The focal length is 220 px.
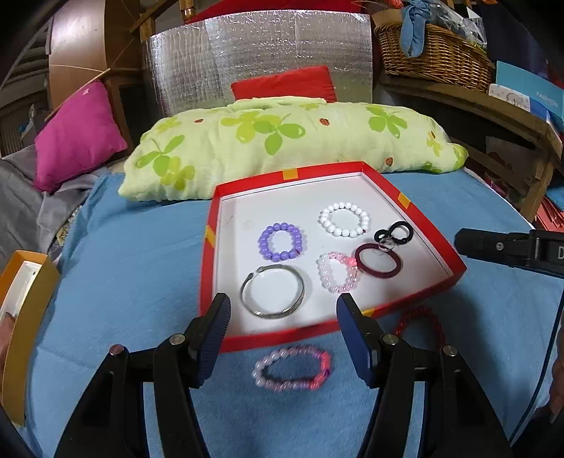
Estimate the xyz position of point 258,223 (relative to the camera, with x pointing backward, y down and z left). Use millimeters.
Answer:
(-291, -24, 32)

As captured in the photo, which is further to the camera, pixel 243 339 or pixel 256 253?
pixel 256 253

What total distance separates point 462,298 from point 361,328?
187mm

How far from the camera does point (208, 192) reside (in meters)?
0.356

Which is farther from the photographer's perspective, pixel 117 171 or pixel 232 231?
pixel 117 171

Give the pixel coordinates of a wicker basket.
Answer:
(437,56)

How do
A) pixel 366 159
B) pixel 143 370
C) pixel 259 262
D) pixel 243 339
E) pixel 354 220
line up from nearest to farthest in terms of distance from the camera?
pixel 143 370
pixel 243 339
pixel 259 262
pixel 354 220
pixel 366 159

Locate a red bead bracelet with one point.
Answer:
(420, 326)

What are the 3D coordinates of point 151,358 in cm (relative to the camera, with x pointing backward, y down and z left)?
(-6.5, 4.6, 5.1)

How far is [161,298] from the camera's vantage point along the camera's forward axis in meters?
0.216

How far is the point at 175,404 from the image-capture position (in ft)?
0.141

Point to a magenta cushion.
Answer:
[76,136]

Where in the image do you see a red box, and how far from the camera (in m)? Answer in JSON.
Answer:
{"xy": [208, 268], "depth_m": 0.220}

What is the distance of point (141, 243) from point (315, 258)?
275mm

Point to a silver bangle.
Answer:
[272,291]

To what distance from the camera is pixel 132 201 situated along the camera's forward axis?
0.390m

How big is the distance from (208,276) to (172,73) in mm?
949

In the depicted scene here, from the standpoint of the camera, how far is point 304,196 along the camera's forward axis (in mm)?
328

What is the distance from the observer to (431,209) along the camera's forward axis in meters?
0.291

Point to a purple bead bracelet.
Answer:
[281,241]

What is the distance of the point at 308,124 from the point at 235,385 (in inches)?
15.23

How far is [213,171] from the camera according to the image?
34.0 centimetres

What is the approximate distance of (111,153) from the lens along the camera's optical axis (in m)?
0.487
